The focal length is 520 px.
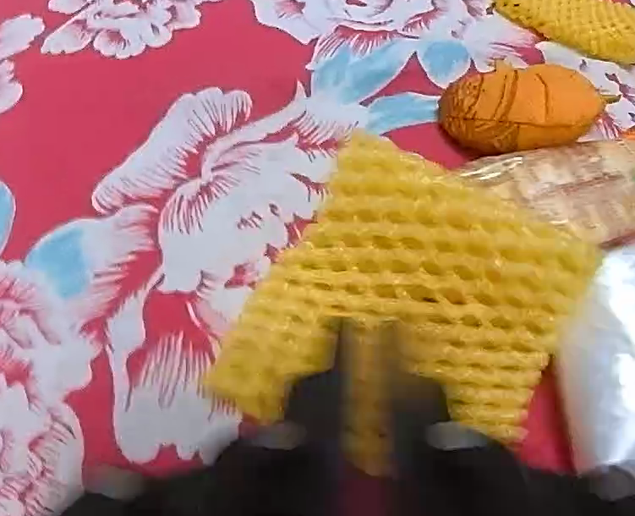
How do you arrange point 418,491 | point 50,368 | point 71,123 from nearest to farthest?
point 418,491
point 50,368
point 71,123

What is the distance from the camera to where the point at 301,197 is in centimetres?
17.0

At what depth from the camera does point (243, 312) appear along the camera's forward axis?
131 millimetres

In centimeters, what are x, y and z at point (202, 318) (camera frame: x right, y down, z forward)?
(-3.3, 1.8, 14.6)

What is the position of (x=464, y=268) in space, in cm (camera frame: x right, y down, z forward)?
(3.4, 0.3, 11.8)

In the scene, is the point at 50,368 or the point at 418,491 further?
the point at 50,368

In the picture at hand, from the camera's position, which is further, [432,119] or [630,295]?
[432,119]

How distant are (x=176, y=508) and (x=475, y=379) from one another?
73 mm

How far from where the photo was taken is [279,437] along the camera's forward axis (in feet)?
0.280

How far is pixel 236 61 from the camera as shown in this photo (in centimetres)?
20.6

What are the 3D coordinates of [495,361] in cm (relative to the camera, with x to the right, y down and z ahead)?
(4.1, 2.5, 11.5)

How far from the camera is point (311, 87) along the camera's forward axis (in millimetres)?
198

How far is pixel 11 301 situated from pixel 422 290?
125 mm

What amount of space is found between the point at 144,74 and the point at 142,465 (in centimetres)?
15.4

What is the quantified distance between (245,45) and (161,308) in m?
0.125

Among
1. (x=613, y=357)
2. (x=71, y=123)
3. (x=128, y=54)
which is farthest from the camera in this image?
(x=128, y=54)

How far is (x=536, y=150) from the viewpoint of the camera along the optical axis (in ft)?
0.522

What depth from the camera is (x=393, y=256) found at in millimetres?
122

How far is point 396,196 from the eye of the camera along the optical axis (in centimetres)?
12.3

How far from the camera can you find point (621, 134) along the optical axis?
0.635 ft

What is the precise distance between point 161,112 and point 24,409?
0.119m

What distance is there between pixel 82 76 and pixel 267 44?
0.084 meters

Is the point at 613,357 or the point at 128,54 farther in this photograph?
the point at 128,54
